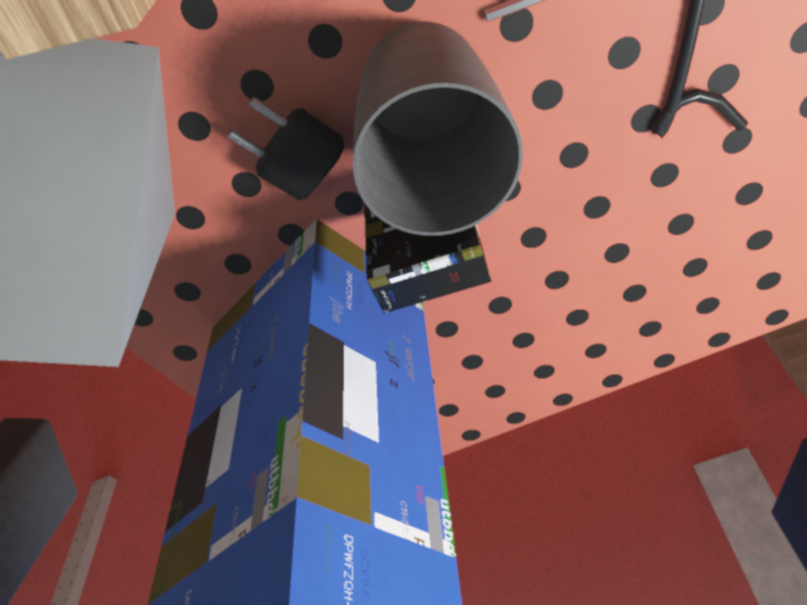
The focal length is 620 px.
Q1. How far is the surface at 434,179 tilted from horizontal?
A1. ~87 deg.

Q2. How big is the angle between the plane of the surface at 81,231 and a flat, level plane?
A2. ~51 deg.

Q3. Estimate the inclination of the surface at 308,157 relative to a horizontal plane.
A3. ~1 deg.

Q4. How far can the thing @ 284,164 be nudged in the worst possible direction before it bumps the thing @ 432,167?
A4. ~1.4 cm.

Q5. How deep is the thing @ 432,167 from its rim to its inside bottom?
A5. ~7.0 cm.

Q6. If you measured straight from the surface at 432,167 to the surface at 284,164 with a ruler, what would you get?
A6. ~6.6 cm.

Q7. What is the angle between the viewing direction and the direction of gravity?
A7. ~42 deg.

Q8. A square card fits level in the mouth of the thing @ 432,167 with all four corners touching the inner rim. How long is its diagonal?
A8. ~5.9 cm.

